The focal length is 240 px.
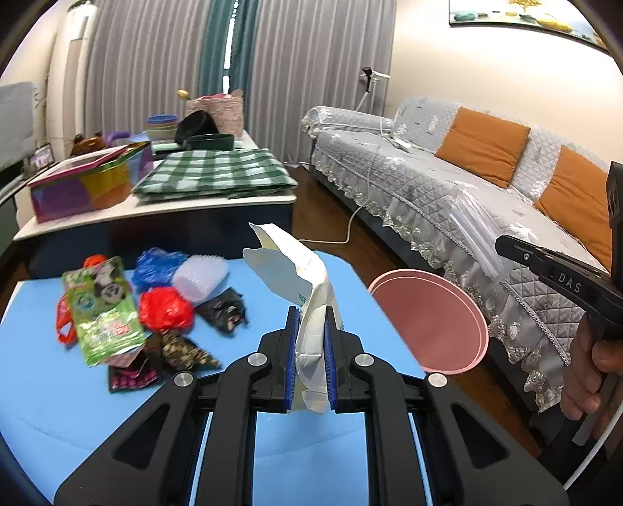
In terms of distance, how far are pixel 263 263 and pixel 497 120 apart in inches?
56.18

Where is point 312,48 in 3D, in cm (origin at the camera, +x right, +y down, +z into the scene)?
(0.7, -183.2, 155.8)

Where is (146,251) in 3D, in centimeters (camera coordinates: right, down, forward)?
(-25.8, -0.4, 31.1)

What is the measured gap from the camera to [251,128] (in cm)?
186.3

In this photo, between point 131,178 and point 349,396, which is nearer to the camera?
point 349,396

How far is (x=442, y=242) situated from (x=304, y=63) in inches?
77.46

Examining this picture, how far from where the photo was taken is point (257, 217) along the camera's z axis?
1.168ft

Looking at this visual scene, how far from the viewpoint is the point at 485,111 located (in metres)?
0.964

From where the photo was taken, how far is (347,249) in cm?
103.1

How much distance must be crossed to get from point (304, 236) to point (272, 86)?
152.7 cm

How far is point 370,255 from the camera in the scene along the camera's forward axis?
39.75 inches

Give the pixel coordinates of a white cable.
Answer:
(590, 455)

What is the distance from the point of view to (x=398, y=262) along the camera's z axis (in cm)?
98.3

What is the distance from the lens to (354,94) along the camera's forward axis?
6.294 feet

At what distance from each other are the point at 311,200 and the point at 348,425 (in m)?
1.373

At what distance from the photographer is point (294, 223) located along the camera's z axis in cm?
118.3

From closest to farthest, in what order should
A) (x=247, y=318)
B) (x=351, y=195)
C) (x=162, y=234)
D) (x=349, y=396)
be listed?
(x=349, y=396) → (x=247, y=318) → (x=162, y=234) → (x=351, y=195)

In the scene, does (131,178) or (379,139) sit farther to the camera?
(379,139)
